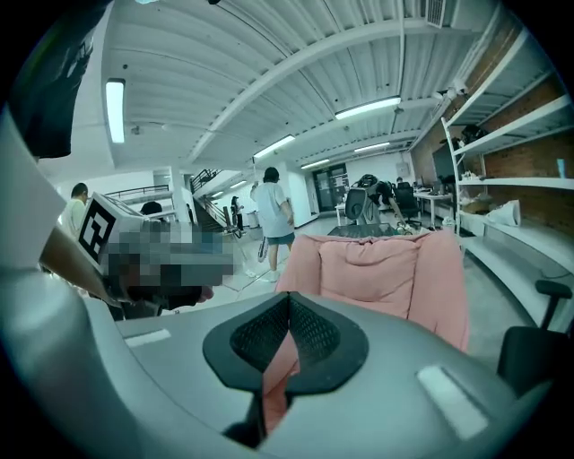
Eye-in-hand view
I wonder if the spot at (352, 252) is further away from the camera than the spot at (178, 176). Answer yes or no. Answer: No.
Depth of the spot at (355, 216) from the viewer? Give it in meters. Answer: Approximately 1.74 meters.
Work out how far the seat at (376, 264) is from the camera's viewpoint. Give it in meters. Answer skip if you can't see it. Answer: Approximately 0.40 meters.
